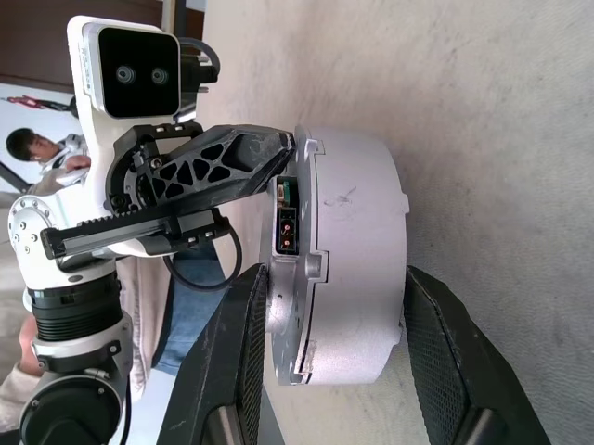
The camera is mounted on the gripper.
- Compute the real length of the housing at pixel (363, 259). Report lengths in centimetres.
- I'd say 6.6 centimetres.
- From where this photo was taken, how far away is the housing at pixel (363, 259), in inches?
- The camera is 3.3 inches from the housing at pixel (363, 259).
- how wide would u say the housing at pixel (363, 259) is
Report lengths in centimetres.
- It's about 3.5 centimetres across.
